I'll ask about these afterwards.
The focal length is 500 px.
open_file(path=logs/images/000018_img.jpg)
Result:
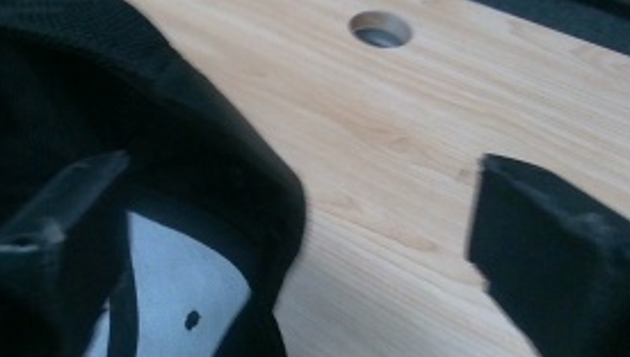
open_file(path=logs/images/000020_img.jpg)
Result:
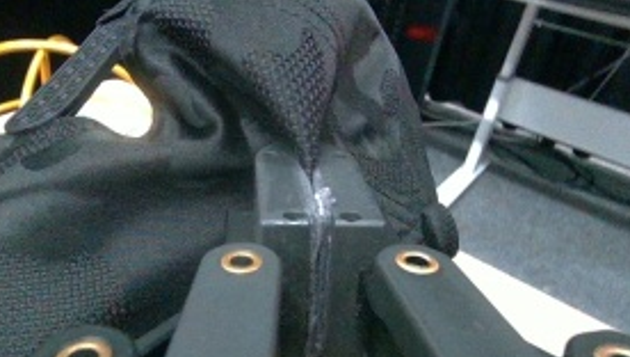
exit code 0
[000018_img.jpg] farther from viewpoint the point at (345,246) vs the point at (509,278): The point at (345,246)
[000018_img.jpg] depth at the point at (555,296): 8 cm
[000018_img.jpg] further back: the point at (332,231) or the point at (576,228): The point at (332,231)
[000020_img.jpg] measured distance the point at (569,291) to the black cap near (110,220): 157 cm
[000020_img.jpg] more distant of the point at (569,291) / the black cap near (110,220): The point at (569,291)
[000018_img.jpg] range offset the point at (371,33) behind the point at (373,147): 8 cm
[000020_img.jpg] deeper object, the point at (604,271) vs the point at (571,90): The point at (571,90)
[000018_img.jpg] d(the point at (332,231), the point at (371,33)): 19 cm
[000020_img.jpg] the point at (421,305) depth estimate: 7 cm
